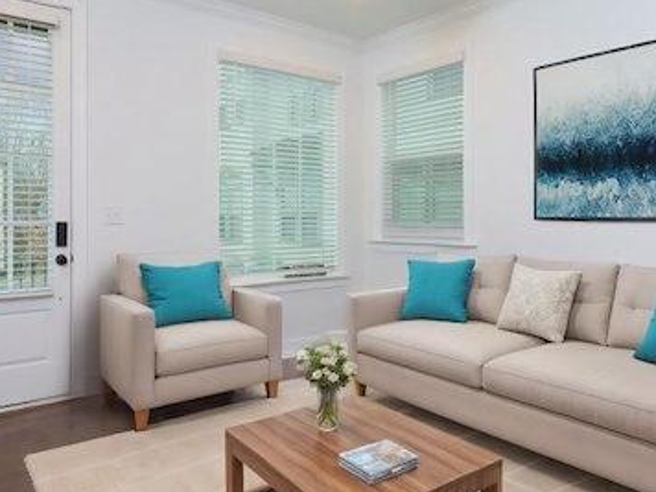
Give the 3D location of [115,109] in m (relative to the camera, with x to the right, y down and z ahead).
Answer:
(-1.42, -0.90, 3.70)

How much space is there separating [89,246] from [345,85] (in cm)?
263

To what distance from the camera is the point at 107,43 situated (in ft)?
12.0

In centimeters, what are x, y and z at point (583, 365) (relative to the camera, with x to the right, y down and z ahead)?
(115, 55, 256)

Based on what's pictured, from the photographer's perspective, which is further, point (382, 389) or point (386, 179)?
point (386, 179)

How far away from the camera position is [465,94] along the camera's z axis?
4.29 metres

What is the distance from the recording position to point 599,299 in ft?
10.3

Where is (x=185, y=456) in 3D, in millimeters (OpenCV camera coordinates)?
(-702, 1032, 2659)

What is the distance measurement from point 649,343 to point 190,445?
224 cm

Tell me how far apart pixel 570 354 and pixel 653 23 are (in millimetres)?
1963

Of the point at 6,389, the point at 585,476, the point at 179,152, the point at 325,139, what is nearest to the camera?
the point at 585,476

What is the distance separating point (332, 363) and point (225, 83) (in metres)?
2.90

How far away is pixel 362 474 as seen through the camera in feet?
5.77

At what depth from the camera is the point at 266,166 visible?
4.56m

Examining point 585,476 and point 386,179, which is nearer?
point 585,476

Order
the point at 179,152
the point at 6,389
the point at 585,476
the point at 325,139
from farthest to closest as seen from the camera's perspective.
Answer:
1. the point at 325,139
2. the point at 179,152
3. the point at 6,389
4. the point at 585,476

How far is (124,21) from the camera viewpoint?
3.75 meters

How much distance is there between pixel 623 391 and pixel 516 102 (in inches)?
91.5

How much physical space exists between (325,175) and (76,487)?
10.7ft

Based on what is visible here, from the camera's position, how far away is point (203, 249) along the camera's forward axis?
414 centimetres

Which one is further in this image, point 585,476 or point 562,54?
point 562,54

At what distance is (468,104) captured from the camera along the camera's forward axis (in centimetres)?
426

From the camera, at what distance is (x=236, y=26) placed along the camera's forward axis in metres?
4.30
